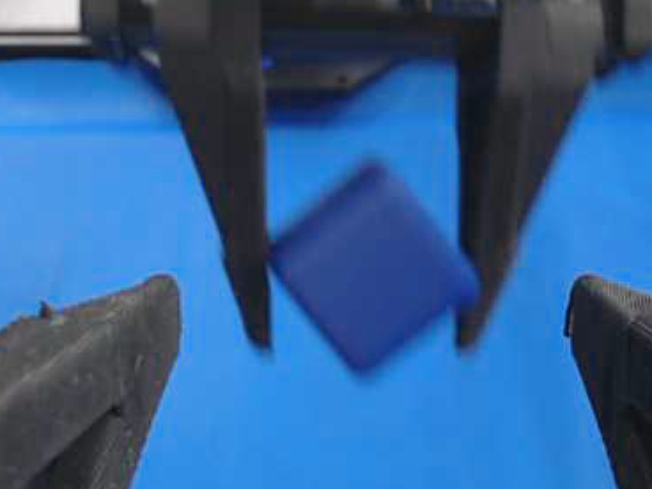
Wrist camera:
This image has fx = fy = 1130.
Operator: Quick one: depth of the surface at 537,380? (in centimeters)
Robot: 51.2 cm.
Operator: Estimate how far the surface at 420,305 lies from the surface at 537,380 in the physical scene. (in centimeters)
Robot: It comes to 30.5 cm.
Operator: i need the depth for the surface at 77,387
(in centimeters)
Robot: Estimated at 12.7 cm.
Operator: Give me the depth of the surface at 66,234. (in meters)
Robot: The surface at 66,234 sits about 0.570 m away.
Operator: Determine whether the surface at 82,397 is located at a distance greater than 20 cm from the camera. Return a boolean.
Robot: false
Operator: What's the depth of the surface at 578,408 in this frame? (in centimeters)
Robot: About 50.1 cm from the camera.
